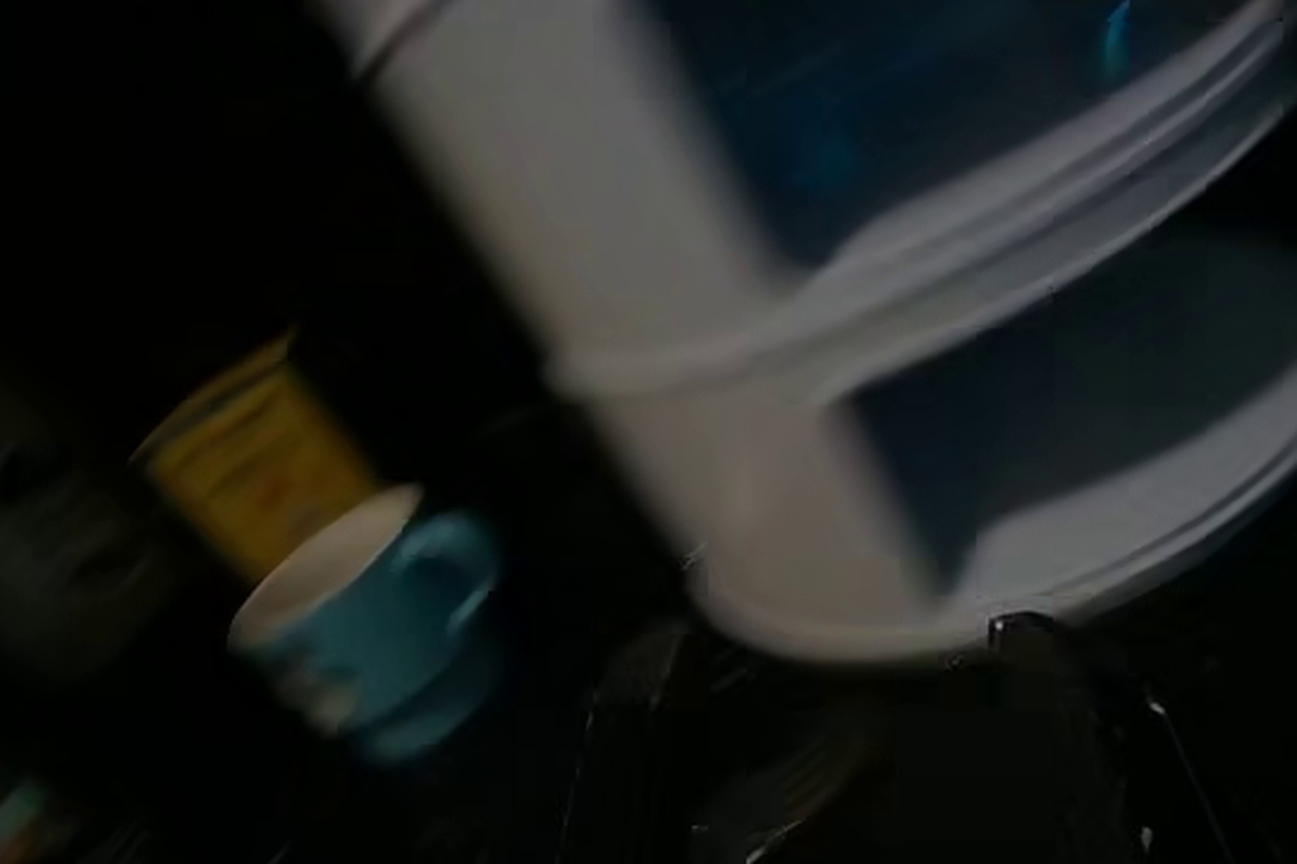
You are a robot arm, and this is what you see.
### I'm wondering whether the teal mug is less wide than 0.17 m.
Yes

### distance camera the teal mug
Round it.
0.36 m

